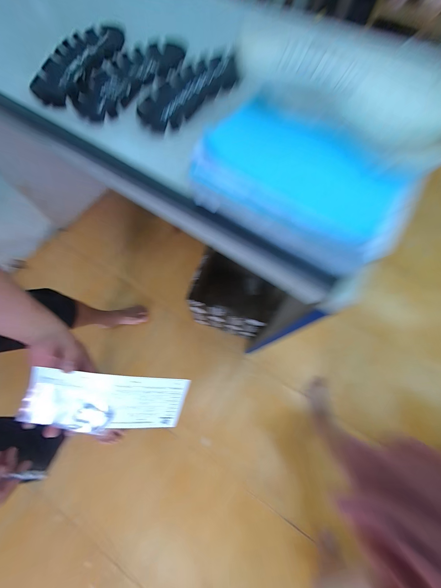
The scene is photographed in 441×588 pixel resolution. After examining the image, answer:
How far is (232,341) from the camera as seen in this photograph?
936 mm

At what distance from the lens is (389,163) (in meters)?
0.230

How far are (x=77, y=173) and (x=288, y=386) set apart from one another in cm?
116.2

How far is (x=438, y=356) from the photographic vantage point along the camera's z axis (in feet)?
3.484

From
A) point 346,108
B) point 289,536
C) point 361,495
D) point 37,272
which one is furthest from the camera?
point 37,272

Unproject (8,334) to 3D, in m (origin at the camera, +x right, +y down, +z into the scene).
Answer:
(-0.317, 0.061, 0.312)

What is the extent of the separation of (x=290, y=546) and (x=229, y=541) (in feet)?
0.657

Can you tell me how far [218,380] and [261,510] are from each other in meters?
0.441

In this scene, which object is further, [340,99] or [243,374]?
[243,374]

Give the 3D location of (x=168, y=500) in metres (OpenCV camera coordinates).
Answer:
(-0.186, 0.736, 0.744)

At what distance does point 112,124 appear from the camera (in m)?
0.300

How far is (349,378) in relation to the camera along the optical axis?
0.853 meters

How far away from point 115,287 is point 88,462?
2.194ft

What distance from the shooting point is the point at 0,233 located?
2.836ft

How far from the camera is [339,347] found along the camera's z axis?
2.918 ft

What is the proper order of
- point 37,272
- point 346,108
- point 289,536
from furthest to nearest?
1. point 37,272
2. point 289,536
3. point 346,108

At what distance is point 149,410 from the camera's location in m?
0.340

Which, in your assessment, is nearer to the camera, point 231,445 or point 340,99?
point 340,99

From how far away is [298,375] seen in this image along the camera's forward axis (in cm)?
90.3

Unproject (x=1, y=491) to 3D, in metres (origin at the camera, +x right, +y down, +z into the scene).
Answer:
(-0.306, 0.275, 0.291)

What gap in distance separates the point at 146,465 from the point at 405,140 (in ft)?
3.528

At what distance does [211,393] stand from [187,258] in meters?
0.622

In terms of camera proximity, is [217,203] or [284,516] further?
[284,516]
